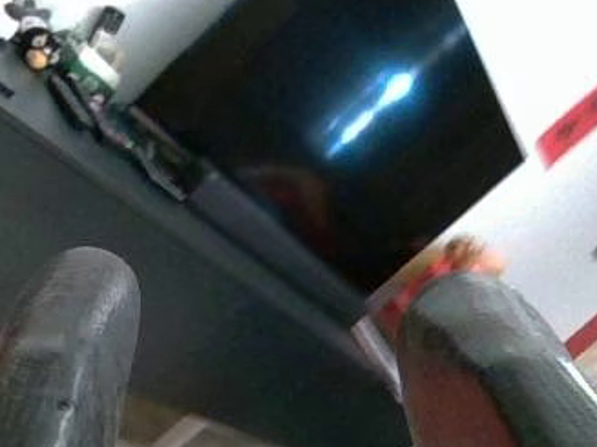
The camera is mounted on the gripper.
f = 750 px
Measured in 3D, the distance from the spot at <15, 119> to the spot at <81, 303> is 90 centimeters.
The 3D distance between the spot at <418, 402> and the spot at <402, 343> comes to 1 centimeter.
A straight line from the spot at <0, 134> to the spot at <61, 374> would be 92 centimeters long.
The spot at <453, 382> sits 8 centimeters from the camera.
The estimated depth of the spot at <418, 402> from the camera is 10 centimeters.
